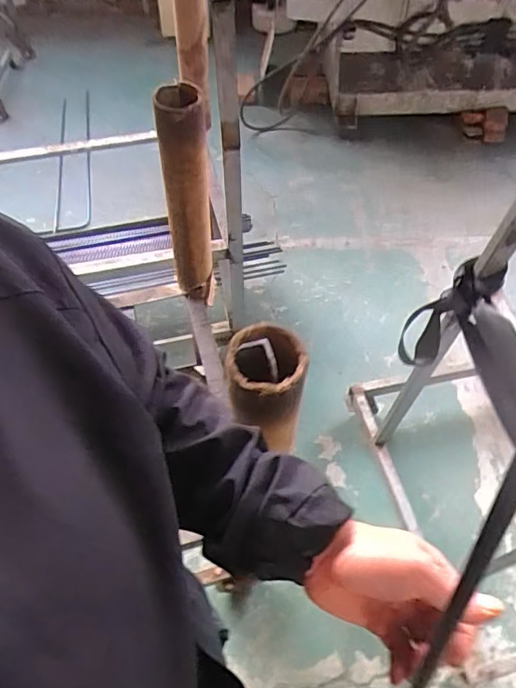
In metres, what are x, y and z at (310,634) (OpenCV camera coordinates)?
(0.134, 0.746, 1.315)

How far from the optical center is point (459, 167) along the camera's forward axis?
8.263 ft

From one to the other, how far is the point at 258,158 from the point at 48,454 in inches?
101.25

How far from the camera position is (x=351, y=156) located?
2550mm

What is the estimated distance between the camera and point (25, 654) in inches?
8.09

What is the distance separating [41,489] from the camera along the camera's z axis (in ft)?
0.772

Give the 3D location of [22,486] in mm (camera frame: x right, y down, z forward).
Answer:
(-104, 63, 225)

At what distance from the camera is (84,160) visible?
8.328 feet

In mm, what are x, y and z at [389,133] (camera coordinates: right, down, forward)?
(666, -1062, 2586)

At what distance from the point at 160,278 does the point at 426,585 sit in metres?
1.124

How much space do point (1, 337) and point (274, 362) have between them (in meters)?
0.314

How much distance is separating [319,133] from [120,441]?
2.721 m

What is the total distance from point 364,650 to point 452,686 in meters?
0.222

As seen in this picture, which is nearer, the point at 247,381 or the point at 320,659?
the point at 247,381

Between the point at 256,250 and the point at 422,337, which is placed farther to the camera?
the point at 256,250

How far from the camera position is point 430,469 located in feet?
5.171

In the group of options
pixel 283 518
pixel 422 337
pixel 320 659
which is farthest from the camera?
pixel 320 659

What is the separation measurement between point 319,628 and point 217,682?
107.6 centimetres

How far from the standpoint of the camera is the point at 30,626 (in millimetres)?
210

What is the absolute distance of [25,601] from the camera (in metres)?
0.210

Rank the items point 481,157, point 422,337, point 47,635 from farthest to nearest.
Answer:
1. point 481,157
2. point 422,337
3. point 47,635

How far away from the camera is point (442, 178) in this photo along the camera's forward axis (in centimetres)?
249.1

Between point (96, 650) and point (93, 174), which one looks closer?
point (96, 650)
